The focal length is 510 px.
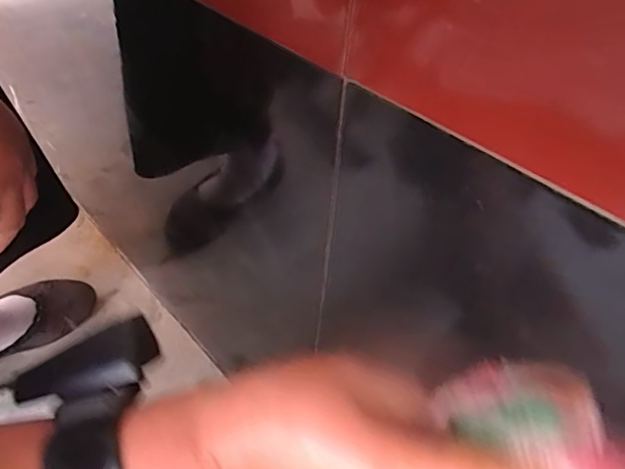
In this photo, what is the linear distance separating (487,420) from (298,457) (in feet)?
0.261

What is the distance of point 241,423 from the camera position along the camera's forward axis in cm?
22.7

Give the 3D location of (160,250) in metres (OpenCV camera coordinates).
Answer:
(-0.233, 0.024, 0.772)

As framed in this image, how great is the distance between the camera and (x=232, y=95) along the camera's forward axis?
50.8 centimetres

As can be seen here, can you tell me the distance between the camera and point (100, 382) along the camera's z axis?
0.241m

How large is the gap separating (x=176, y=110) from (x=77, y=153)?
1.331 ft

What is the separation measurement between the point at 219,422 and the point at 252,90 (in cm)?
35.7

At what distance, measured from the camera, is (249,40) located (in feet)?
1.459

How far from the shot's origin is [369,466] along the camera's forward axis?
21.3 centimetres

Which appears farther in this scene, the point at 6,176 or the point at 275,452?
the point at 6,176

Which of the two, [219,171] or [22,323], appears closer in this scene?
[22,323]

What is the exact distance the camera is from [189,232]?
2.541 ft

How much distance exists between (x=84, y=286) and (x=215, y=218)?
0.209 m

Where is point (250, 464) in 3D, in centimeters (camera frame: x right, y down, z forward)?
(-2.7, 9.8, 22.7)

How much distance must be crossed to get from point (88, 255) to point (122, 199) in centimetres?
11.4

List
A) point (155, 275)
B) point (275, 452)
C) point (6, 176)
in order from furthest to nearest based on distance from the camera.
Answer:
point (155, 275), point (6, 176), point (275, 452)

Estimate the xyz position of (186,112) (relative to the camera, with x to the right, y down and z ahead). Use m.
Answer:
(-0.138, -0.132, 0.539)

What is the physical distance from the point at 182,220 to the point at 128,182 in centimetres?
12.6

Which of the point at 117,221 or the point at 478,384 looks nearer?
the point at 478,384

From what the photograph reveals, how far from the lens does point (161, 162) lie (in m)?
0.593

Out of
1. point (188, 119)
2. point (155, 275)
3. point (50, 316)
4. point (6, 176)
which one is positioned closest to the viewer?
point (6, 176)

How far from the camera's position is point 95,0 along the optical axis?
1.378 m

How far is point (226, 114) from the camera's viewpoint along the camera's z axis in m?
0.530
